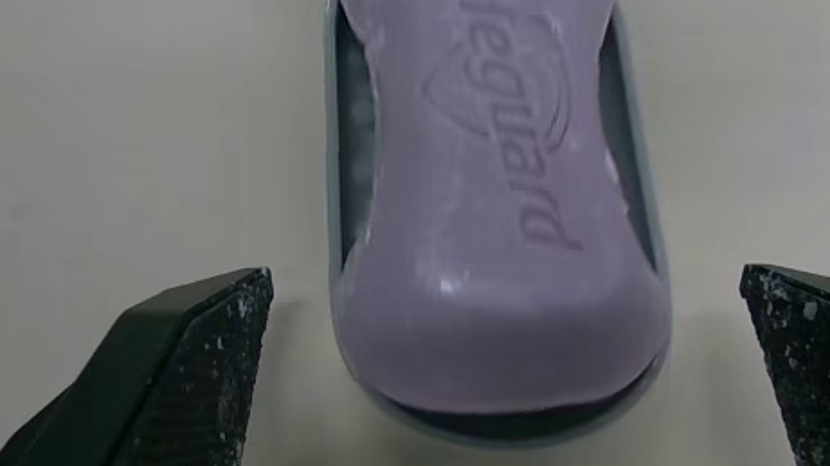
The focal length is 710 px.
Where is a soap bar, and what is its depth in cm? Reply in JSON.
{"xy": [496, 166], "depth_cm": 9.9}
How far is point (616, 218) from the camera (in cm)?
10.0
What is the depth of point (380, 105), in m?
0.110
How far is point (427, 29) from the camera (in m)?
0.108
